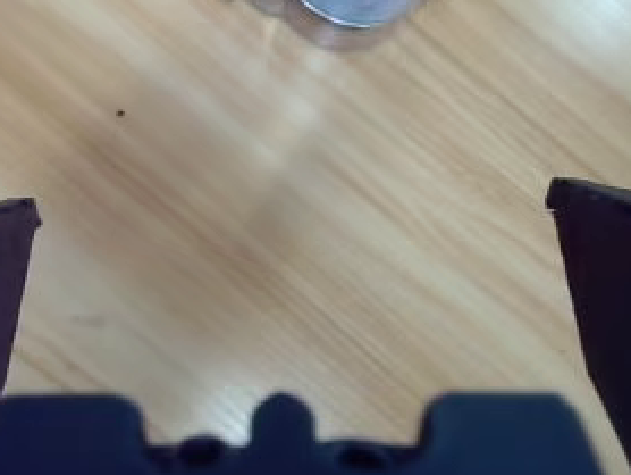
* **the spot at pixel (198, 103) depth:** 0.303 m.
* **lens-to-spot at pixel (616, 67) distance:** 0.350 m.
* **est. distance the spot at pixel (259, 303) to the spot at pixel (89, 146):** 0.101 m.
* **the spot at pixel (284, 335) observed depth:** 0.296 m.
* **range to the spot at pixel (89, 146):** 0.290 m.
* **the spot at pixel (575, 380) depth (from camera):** 0.321 m.
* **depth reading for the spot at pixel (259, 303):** 0.295 m.
